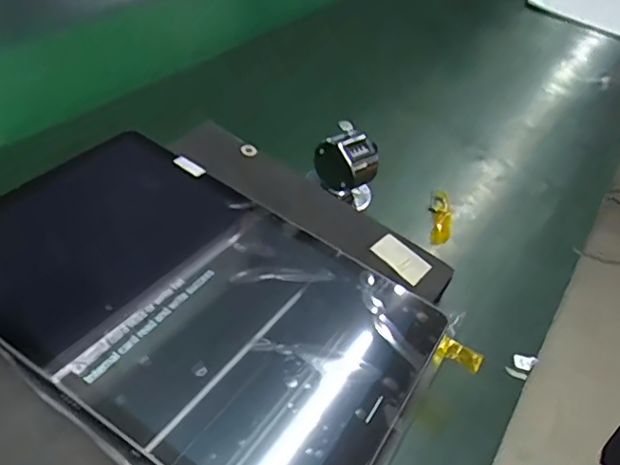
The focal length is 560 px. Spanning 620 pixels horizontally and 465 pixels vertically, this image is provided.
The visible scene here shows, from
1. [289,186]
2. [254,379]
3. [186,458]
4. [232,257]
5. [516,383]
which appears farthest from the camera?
[289,186]

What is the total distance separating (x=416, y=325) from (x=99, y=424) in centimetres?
17.4

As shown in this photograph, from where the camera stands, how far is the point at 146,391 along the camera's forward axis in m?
0.261

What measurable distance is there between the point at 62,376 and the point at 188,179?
0.152 m

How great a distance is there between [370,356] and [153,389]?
0.365 feet

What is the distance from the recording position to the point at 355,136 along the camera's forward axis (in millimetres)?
425

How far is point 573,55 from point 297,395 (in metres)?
0.726

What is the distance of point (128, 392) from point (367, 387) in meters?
0.115

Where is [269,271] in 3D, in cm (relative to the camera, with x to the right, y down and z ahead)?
(-2.4, 2.3, 32.5)

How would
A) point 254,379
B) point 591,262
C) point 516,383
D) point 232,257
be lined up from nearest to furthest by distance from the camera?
point 254,379, point 232,257, point 516,383, point 591,262

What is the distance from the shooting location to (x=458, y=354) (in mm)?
315

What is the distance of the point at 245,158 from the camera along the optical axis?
41.2 cm

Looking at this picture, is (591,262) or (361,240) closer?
(361,240)

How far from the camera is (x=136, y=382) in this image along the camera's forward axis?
0.855ft

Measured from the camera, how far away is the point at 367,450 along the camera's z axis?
263mm

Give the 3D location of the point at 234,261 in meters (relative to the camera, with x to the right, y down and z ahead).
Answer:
(-0.044, 0.017, 0.323)

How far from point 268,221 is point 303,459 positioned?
149 mm

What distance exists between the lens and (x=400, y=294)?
33.1 centimetres

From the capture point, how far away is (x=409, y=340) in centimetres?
31.5

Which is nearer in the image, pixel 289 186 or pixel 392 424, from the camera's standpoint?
pixel 392 424

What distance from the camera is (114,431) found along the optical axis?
0.242 m

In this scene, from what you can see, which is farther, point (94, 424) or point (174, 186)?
point (174, 186)

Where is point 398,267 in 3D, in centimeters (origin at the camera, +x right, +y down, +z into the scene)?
(5.7, 2.2, 36.1)
